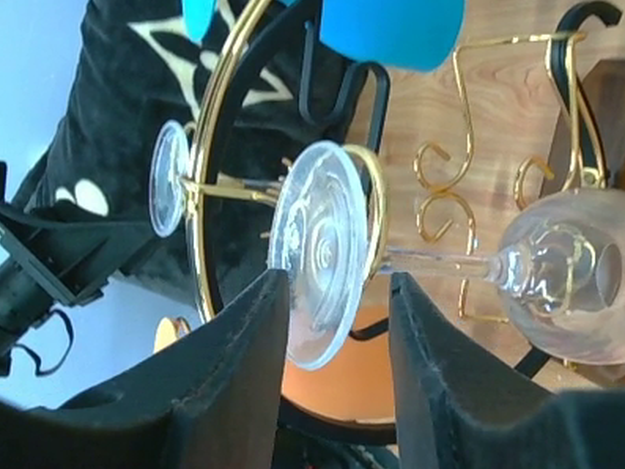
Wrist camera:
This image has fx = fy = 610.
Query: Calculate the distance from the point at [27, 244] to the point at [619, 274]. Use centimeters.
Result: 42.7
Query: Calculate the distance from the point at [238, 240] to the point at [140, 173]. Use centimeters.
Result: 12.8
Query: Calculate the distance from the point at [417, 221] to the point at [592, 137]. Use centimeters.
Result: 24.4
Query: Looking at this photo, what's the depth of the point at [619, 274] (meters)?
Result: 0.255
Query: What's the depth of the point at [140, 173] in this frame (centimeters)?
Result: 68.3
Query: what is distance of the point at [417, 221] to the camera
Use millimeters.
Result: 598
